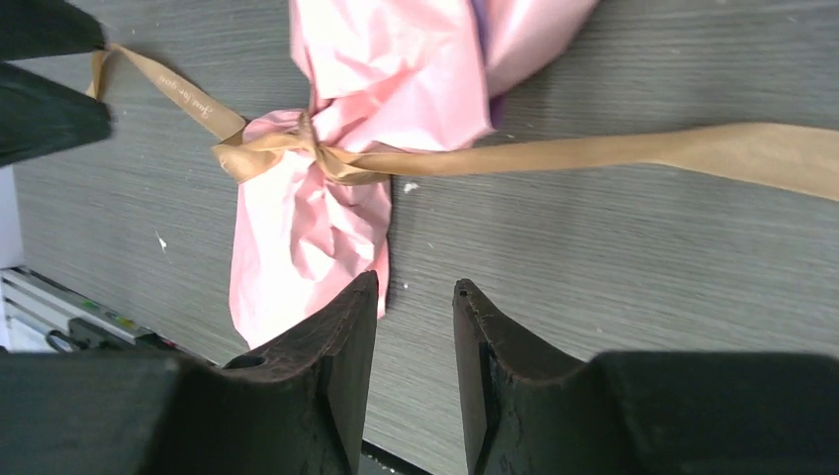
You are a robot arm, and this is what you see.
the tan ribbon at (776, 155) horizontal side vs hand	right
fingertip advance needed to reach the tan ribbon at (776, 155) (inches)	2.2
